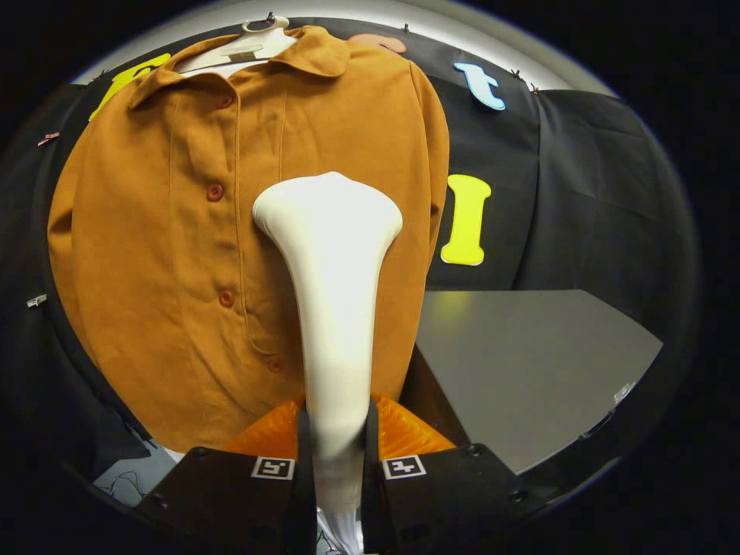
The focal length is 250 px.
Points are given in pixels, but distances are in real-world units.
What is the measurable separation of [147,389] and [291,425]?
22.9 cm

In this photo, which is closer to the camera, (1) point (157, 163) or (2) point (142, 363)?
(1) point (157, 163)

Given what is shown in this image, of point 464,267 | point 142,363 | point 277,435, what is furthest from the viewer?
point 464,267

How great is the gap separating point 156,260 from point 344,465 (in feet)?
0.724

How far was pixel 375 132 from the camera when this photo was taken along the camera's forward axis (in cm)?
17.6

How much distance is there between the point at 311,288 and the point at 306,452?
8.3 centimetres

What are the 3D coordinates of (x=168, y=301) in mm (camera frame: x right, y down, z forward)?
(-172, 22, 165)

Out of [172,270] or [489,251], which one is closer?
[172,270]

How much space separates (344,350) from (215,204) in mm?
155

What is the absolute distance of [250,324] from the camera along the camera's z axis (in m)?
0.187

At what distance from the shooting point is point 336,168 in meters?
0.176

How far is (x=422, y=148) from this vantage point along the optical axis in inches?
7.36

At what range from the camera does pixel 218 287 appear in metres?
0.175

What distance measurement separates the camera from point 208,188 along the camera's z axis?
0.506 feet

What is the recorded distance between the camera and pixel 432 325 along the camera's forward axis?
0.894 ft

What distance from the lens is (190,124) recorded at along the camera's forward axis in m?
0.129

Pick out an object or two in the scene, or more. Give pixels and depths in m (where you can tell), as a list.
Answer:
- brown buttoned shirt [166, 254]: 0.157 m
- white hanger [249, 48]

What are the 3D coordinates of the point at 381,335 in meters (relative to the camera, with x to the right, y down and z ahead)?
(0.010, 0.056, 0.208)
